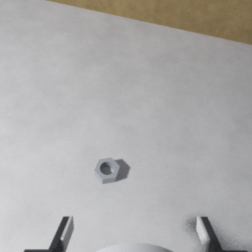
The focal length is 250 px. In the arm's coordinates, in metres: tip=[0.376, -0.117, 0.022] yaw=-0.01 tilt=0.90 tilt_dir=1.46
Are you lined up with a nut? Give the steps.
Nut: at (108, 164)
Where the gripper would land if lowered straight down: (122, 249)
Gap right in the picture: about -0.019 m
Gap up in the picture: about 0.091 m
Picture right, in the arm's axes = (cos(yaw), sin(yaw)) = (cos(-0.01), sin(-0.01)) = (1.000, -0.010)
Picture up, in the arm's axes = (-sin(yaw), cos(yaw)) = (0.010, 1.000)
Move = gap right * picture right + gap up * picture up = -0.019 * (1.000, -0.010) + 0.091 * (0.010, 1.000) = (-0.018, 0.091) m
Target = tip + move = (0.376, -0.117) + (-0.018, 0.091) = (0.358, -0.026) m
Distance to move = sqrt((-0.018)^2 + 0.091^2) = 0.093 m
Lined up (within 0.02 m)? 0.093 >= 0.02, so no
